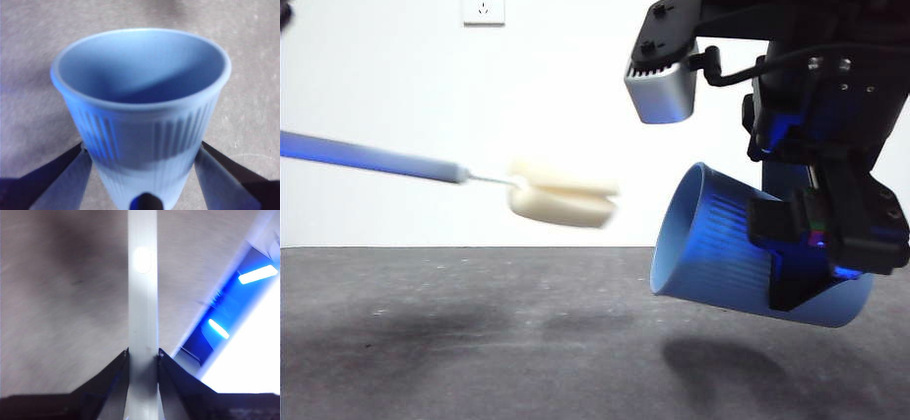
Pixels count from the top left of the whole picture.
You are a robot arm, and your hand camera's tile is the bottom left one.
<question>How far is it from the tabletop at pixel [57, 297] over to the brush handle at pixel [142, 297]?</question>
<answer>About 184 mm apart.</answer>
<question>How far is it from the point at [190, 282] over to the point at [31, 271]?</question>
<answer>About 203 mm apart.</answer>
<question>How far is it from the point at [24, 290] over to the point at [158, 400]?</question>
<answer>About 232 mm apart.</answer>
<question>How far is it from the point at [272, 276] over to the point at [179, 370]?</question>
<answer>About 230 mm apart.</answer>
